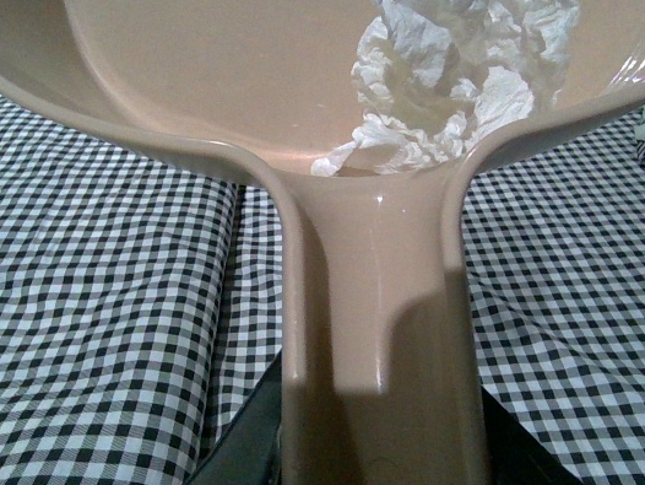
Q: the depth at the pink dustpan @ [233, 58]? Answer in a sentence.
A: The camera is 16.4 centimeters from the pink dustpan @ [233, 58].
Q: Which is the more distant of point [308, 73] and point [518, 133]? Answer in a sentence.
A: Point [308, 73] lies farther out.
Q: Let me know the depth of point [326, 416]. Tell me briefly.
A: 7.4 centimeters, roughly.
